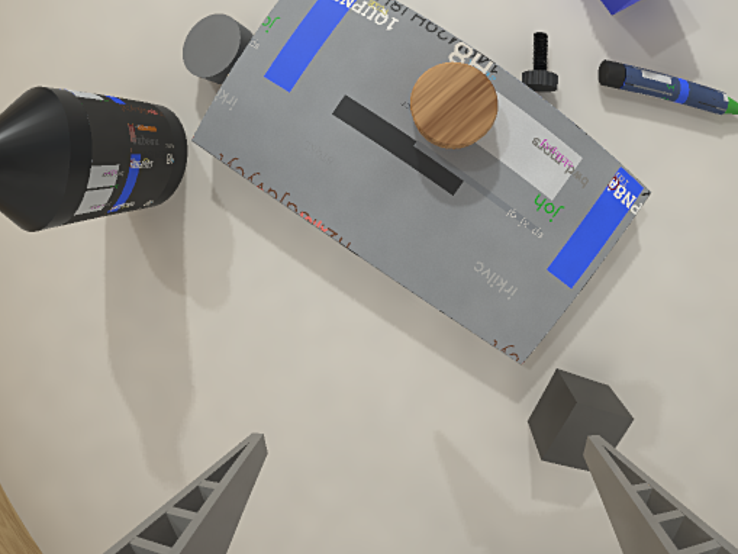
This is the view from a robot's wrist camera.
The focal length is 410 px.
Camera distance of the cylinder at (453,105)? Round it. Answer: 16 cm
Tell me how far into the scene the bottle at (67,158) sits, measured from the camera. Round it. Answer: 14 cm
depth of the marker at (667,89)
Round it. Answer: 17 cm
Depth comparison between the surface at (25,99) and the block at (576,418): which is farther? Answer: the block at (576,418)
